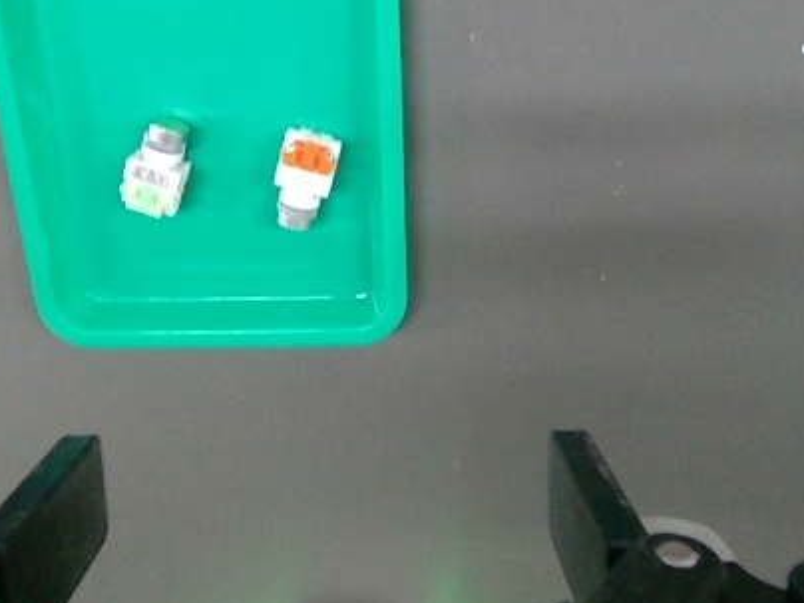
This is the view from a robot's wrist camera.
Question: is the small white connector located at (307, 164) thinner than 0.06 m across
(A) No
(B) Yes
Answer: B

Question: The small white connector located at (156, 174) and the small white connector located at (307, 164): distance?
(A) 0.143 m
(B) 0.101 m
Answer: B

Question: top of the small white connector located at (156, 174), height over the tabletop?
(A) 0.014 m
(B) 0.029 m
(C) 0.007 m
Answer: B

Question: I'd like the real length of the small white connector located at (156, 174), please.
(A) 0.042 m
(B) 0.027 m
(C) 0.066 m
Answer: C

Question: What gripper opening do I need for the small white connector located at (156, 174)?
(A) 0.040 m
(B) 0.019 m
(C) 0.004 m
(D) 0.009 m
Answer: A

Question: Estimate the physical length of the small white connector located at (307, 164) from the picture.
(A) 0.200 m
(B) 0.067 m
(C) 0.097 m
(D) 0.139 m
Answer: B

